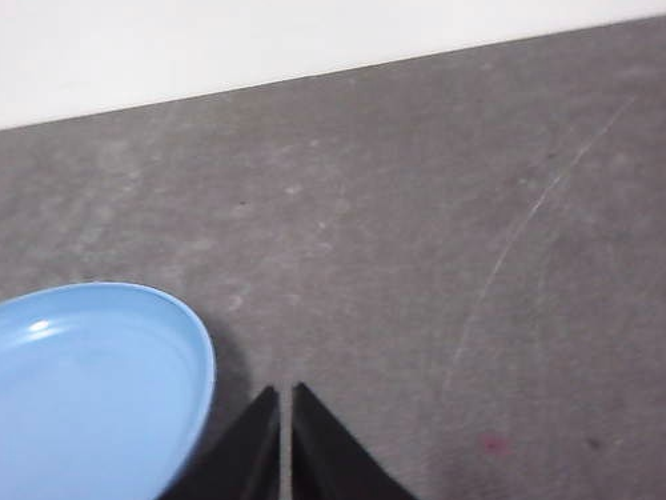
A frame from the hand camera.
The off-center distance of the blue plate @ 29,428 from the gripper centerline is 5.0 inches left.
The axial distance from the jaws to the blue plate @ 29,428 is 5.8 inches.
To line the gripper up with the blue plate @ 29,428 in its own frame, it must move 4.5 inches down.
